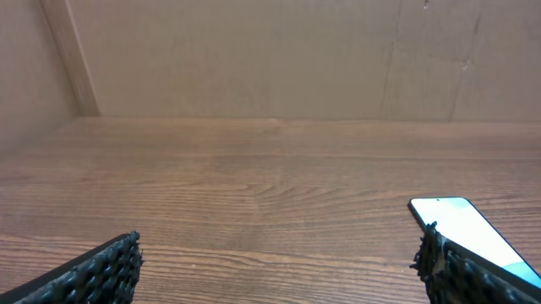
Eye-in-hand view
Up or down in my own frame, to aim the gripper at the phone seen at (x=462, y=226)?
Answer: It's down in the gripper's frame.
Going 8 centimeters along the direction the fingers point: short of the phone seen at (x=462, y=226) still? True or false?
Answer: true
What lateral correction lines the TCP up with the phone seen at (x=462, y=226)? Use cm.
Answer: Estimate: 21.9 centimeters to the right.
